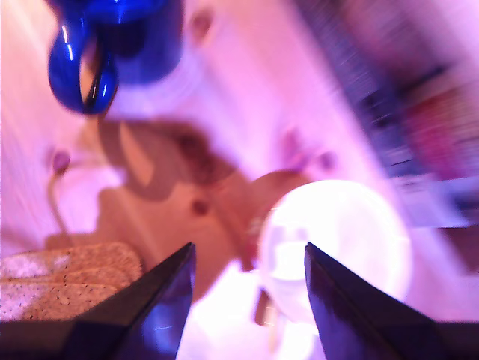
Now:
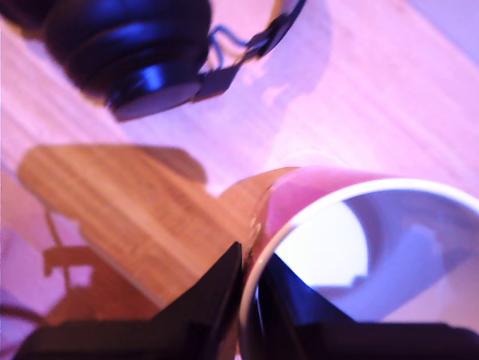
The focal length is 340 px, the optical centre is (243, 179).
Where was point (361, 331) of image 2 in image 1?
on the gripper
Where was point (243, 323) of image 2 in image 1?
moved
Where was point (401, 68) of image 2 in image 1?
out of view
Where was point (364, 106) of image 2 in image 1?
out of view
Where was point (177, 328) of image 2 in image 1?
on the gripper
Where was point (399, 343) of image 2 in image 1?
on the gripper
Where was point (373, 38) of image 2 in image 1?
out of view
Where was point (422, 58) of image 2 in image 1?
out of view
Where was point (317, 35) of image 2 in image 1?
out of view
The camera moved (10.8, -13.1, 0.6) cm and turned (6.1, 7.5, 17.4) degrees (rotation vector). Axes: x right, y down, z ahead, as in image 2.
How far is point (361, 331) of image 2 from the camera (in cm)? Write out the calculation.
Same point in image 1: it moves with the camera, so can't triangulate
Depth by eye: about 5.6 cm
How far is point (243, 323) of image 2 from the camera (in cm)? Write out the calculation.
Same point in image 1: it moved, so can't triangulate
Depth by eye: about 9.4 cm
